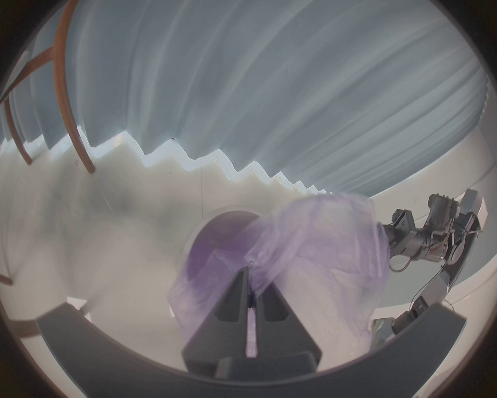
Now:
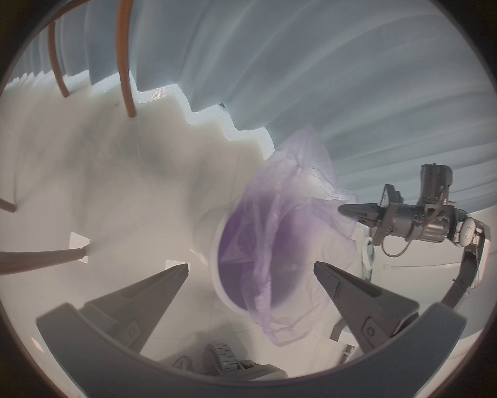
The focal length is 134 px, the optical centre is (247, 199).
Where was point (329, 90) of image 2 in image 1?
[265, 97]
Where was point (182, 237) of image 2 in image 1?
[168, 274]
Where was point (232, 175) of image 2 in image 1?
[199, 202]
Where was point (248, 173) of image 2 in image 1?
[214, 195]
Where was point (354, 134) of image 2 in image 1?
[303, 129]
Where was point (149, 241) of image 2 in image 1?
[139, 286]
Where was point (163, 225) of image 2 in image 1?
[146, 267]
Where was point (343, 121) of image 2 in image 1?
[285, 122]
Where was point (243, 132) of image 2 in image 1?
[199, 160]
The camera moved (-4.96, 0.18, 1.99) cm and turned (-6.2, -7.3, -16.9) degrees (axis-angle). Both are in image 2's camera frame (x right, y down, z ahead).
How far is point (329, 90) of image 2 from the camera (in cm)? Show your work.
Match in image 1: (265, 97)
Lens distortion: too large to triangulate
Depth by eye ≈ 30.0 cm
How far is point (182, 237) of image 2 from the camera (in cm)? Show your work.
Match in image 1: (168, 274)
Lens distortion: too large to triangulate
Depth by eye ≈ 34.6 cm
